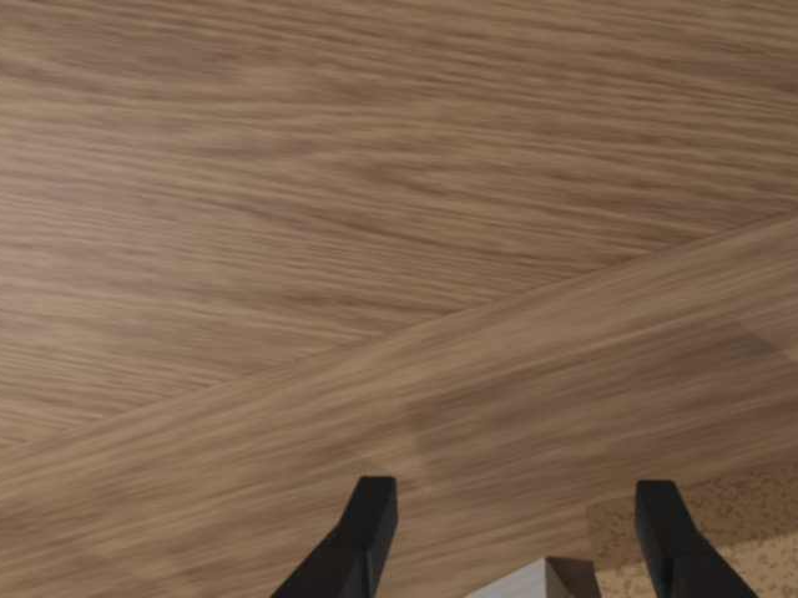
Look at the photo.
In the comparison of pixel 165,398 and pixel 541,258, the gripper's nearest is pixel 541,258.
